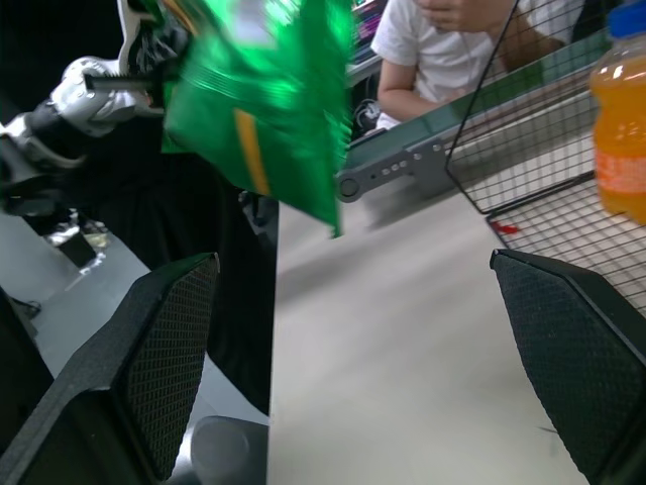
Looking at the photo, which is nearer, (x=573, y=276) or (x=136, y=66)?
(x=573, y=276)

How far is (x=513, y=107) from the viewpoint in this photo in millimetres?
448

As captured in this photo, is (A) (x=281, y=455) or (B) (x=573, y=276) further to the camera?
(A) (x=281, y=455)

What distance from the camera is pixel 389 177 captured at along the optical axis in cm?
46.9

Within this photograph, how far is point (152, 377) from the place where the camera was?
65 millimetres

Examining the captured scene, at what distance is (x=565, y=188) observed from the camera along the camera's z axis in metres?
0.381

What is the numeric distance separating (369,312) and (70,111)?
322 millimetres

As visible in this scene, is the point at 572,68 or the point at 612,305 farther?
the point at 572,68

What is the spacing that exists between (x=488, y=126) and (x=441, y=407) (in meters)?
0.335

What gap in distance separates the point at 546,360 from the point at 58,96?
0.416 metres

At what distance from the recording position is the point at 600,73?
274 mm

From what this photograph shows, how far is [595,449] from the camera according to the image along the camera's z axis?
2.62 inches

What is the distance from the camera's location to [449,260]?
1.236ft

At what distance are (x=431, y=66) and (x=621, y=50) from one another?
0.713 metres

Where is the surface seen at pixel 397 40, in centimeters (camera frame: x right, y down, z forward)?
(18.3, -46.3, 91.8)

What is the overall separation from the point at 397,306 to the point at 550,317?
11.27 inches

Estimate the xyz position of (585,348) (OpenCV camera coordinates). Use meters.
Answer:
(0.046, 0.018, 0.067)

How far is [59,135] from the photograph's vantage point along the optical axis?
0.359m

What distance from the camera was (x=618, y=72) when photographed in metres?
0.267

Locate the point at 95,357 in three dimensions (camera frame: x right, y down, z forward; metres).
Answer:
(-0.034, 0.018, 0.060)

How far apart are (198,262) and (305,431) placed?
24.7 centimetres

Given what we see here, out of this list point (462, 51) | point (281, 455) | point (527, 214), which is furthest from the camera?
point (462, 51)

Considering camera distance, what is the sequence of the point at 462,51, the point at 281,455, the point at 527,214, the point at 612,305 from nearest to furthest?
the point at 612,305 < the point at 281,455 < the point at 527,214 < the point at 462,51
